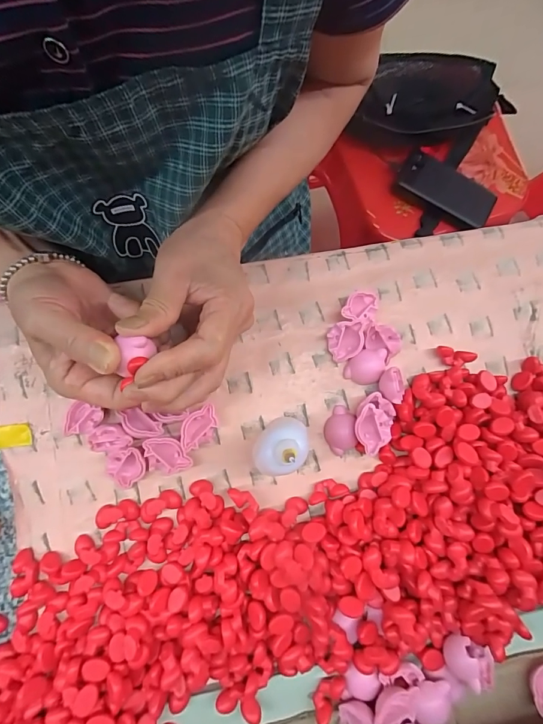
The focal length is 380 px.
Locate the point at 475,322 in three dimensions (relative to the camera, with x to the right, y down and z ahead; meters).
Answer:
(0.177, -0.035, 0.330)

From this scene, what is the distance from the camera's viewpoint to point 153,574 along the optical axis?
272 millimetres

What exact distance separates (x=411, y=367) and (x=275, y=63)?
9.21 inches

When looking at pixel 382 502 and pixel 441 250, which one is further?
pixel 441 250

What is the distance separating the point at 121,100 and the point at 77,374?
163 mm

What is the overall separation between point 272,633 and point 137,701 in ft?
0.334

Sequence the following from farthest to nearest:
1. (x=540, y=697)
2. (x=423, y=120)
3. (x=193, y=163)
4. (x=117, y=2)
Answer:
(x=423, y=120) → (x=540, y=697) → (x=193, y=163) → (x=117, y=2)

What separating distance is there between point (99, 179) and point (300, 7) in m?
0.160

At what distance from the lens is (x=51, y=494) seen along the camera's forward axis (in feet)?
0.944

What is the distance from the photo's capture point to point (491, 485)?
258 millimetres

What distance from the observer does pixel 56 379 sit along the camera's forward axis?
254 millimetres

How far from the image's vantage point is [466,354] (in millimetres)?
313

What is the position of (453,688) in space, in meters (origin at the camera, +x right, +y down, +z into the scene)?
(0.128, 0.228, 0.265)

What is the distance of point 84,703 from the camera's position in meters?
0.243

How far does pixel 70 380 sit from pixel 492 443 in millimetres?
305

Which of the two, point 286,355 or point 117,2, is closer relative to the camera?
point 117,2

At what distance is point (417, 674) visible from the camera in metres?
0.266

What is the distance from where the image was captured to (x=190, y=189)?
0.843ft

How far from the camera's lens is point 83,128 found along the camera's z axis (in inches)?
8.25

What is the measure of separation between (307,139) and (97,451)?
307mm

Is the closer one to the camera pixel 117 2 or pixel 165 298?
pixel 117 2

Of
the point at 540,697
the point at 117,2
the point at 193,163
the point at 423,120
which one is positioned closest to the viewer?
the point at 117,2

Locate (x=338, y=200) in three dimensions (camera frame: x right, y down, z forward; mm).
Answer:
(121, -290, 682)
